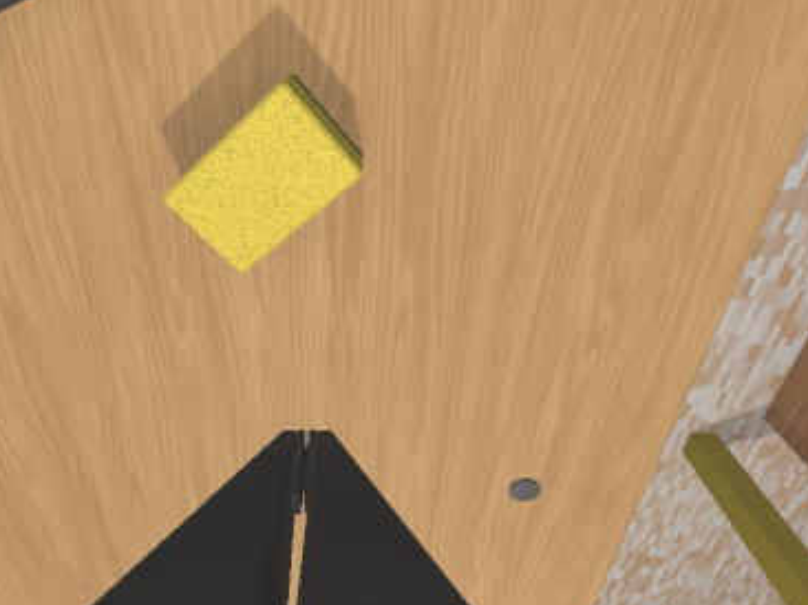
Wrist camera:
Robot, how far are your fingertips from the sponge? 16.8 cm
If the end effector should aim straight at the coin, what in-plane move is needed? right by 15.1 cm, down by 26.4 cm
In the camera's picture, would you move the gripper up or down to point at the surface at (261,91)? up
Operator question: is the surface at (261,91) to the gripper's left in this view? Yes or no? yes
